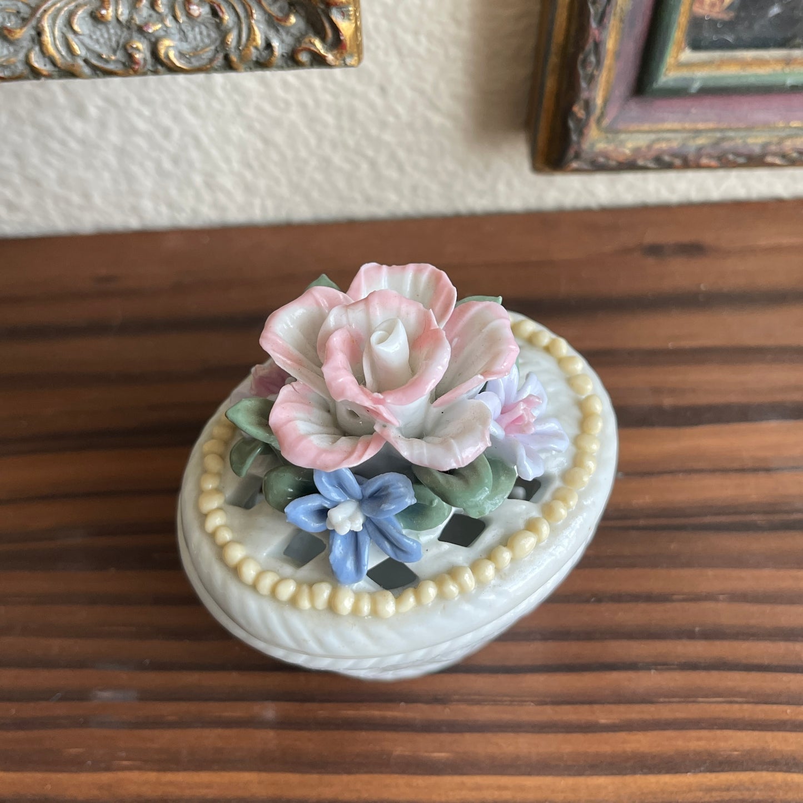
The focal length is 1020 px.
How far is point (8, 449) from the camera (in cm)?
27.9
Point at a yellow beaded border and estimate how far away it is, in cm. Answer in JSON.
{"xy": [442, 581], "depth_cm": 20.8}
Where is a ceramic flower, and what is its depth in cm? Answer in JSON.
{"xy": [387, 371], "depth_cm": 19.2}
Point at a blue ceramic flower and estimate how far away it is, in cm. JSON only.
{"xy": [357, 518], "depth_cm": 20.5}
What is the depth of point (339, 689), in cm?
23.4
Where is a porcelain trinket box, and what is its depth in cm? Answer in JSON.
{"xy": [393, 475], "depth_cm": 20.4}
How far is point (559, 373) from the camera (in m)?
0.243
